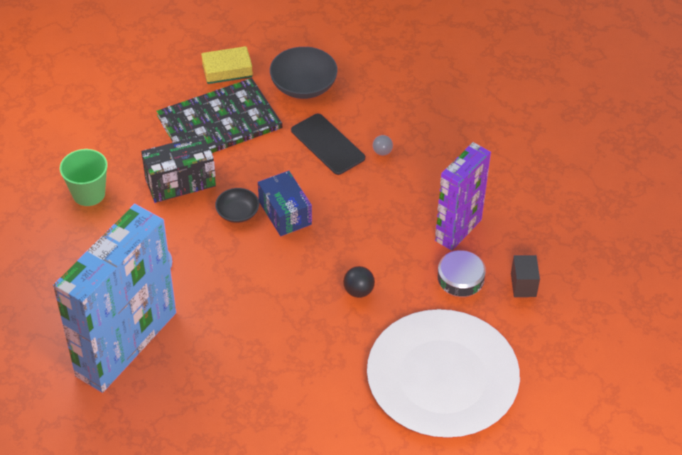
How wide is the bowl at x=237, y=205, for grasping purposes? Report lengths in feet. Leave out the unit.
0.3
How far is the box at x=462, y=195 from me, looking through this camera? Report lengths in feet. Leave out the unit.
8.1
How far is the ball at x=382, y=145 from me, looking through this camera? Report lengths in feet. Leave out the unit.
8.8
